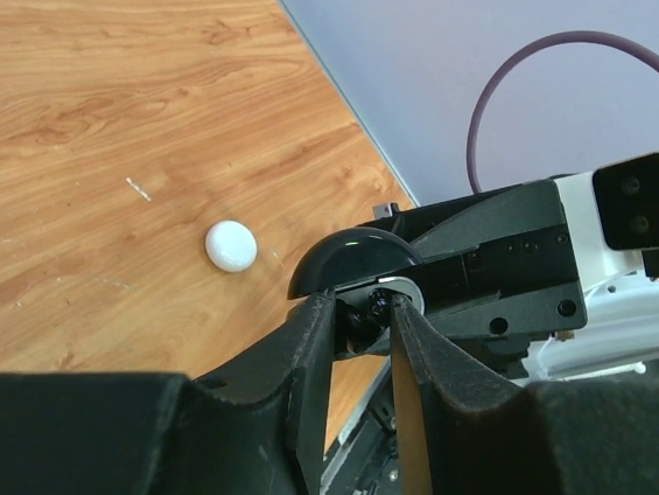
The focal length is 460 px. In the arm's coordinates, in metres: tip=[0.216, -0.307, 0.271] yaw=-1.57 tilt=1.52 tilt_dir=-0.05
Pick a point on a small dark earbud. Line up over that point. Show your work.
Small dark earbud: at (378, 304)
Going straight down, the gripper lands at: (101, 432)
Gap right in the image ≈ 0.008 m
Gap up in the image ≈ 0.000 m
Image right, in the arm's axes = (cos(yaw), sin(yaw)) = (cos(-1.57), sin(-1.57)) = (0.001, -1.000)
Image up, in the arm's axes = (-sin(yaw), cos(yaw)) = (1.000, 0.001)
Move = gap right × image right + gap up × image up = 0.008 × (0.001, -1.000) + 0.000 × (1.000, 0.001) = (0.000, -0.008) m
New position = tip + move = (0.216, -0.307) + (0.000, -0.008) = (0.216, -0.315) m
Length of the move = √(0.000² + (-0.008)²) = 0.008 m
Lined up before moving (within 0.02 m)? 0.008 < 0.02, so yes
